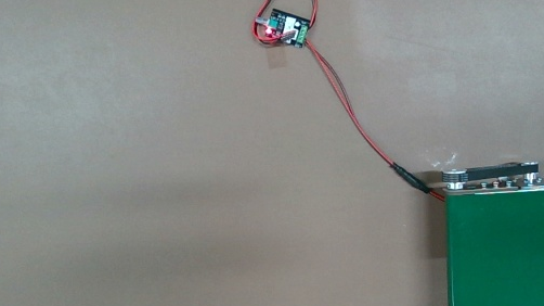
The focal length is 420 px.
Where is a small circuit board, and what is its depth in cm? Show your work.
Pixel: (290, 26)
Endpoints: (267, 21), (305, 34)
Apparent size = √((305 - 267)² + (34 - 21)²) = 40 px
Physical size ≈ 4.9 cm
Distance = focal length · physical size / apparent size = 420 · 4.9 / 40 = 51.5 cm
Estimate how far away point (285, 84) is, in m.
0.533
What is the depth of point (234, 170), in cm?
54.9
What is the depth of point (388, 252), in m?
0.560
